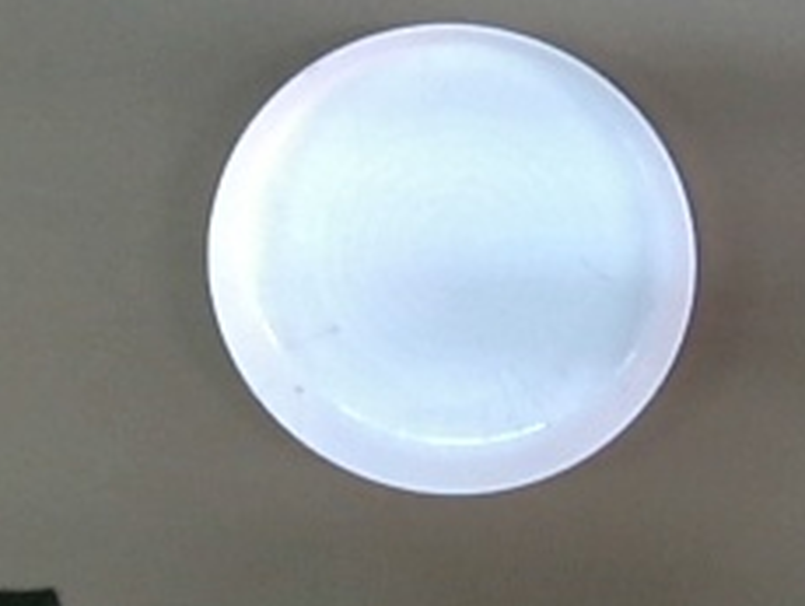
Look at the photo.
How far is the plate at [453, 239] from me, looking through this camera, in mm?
528 mm
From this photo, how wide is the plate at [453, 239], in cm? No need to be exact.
19 cm
